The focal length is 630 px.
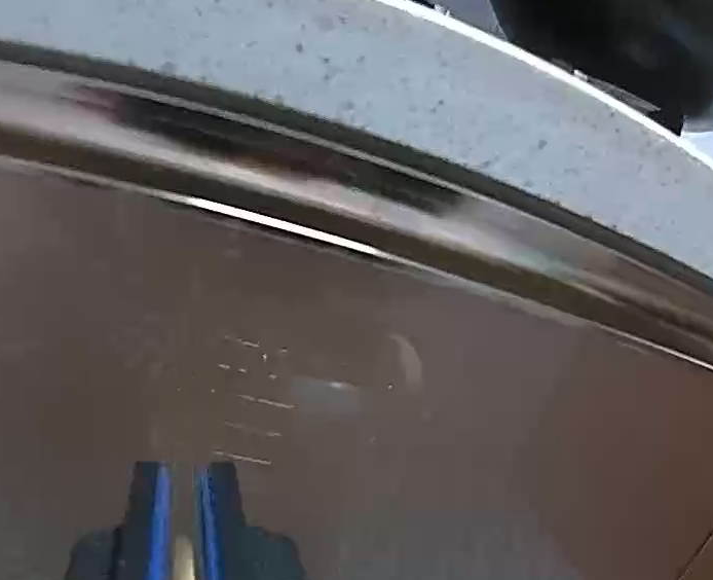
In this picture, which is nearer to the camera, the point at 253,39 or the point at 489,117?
the point at 253,39

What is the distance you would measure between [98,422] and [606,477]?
0.242m

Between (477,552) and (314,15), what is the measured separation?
249mm

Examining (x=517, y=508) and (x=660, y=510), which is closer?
(x=517, y=508)

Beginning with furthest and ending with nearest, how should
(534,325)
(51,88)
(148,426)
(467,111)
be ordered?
(534,325) > (148,426) > (467,111) > (51,88)

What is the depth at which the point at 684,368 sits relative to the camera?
27.6cm

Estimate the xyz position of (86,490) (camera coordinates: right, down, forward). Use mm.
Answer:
(-106, 82, 229)

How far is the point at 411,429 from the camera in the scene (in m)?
0.250

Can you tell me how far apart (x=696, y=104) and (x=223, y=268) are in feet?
1.570

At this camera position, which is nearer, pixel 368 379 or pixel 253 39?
pixel 253 39

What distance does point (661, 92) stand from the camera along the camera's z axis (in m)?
0.489

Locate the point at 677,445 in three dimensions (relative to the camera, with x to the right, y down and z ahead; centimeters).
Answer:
(17.6, 7.7, 29.8)

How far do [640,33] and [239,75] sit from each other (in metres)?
0.415

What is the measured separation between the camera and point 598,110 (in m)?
0.208

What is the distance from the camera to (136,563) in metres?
0.085

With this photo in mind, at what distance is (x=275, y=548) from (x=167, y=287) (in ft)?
0.418

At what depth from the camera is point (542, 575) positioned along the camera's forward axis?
0.314 meters

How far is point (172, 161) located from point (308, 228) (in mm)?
49

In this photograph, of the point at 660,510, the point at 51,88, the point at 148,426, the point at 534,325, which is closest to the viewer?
the point at 51,88

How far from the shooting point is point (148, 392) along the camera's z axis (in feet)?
0.715

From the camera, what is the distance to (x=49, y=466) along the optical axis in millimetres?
221

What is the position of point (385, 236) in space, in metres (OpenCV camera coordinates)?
(0.010, -0.018, 0.214)

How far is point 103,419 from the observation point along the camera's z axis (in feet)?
0.715
